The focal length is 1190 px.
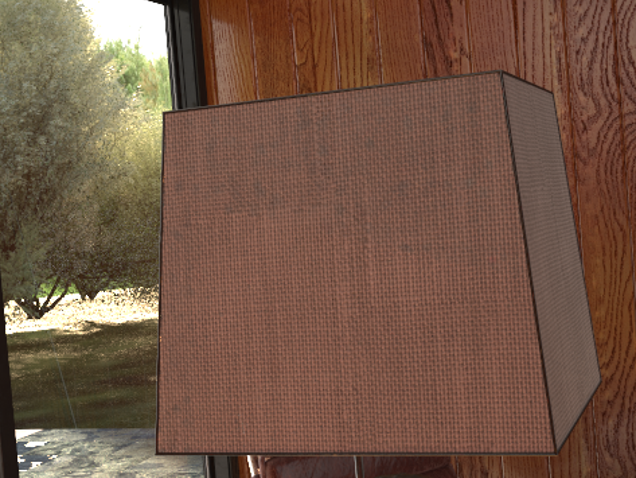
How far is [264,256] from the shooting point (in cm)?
93

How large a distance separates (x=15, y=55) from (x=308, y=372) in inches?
71.3

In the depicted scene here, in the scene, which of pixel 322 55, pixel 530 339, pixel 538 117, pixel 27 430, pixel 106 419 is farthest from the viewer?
pixel 322 55

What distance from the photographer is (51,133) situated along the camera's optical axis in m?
2.65

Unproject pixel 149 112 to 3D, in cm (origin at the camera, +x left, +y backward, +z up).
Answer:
(44, -313, 33)

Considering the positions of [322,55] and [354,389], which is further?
[322,55]

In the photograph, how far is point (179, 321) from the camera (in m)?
0.95

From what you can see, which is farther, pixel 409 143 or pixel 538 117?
pixel 538 117

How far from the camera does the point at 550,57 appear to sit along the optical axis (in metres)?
3.04

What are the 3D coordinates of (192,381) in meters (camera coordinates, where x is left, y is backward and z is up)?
(0.10, -0.94, -0.11)

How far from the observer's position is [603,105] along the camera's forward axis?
9.87 ft

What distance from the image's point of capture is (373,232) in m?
0.90

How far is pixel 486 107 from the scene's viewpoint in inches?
34.4

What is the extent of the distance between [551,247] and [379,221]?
0.17 metres

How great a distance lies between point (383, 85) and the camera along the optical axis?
897 mm

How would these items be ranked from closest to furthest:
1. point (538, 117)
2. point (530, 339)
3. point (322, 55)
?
point (530, 339) → point (538, 117) → point (322, 55)

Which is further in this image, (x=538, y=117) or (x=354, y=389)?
(x=538, y=117)

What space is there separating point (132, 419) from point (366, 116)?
2.14 m

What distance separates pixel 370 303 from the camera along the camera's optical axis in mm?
897

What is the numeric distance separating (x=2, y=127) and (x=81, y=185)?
33 centimetres

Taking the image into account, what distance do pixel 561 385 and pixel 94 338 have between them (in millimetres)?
1985

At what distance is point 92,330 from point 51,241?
26 cm

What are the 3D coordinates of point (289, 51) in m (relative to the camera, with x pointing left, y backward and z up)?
(0.08, -3.26, 0.51)
